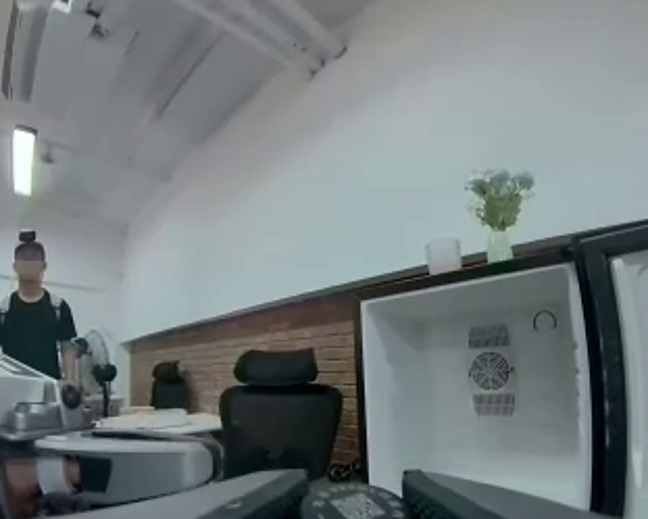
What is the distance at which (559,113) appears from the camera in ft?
2.97

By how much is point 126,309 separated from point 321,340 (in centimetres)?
343.7

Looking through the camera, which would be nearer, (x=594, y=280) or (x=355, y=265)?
(x=594, y=280)

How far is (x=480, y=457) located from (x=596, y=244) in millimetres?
519

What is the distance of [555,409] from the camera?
0.48 meters

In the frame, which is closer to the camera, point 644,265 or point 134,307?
point 644,265

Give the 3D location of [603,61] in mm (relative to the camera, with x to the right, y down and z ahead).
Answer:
(961, -770, 812)

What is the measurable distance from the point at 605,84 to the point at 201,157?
299.2 centimetres

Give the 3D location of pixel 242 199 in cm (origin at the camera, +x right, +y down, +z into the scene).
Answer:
(-55.7, -41.9, 217.4)

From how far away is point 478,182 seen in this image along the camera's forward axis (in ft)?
2.22

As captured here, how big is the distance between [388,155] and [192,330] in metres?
2.08

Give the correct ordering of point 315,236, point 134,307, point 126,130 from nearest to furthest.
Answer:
point 315,236, point 126,130, point 134,307

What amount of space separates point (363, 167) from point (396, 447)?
1.22 meters

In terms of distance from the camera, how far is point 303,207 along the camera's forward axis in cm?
170.2

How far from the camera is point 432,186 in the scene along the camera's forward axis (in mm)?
1197

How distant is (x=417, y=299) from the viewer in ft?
1.84

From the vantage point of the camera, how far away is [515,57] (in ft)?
3.48

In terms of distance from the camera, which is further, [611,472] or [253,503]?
[611,472]

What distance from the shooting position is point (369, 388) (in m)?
0.56

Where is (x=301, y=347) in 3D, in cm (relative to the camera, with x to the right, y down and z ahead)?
(-12.8, 46.1, 163.0)

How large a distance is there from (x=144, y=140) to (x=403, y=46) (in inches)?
104.28

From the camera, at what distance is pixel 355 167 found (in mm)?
1500

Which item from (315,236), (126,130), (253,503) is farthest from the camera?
(126,130)
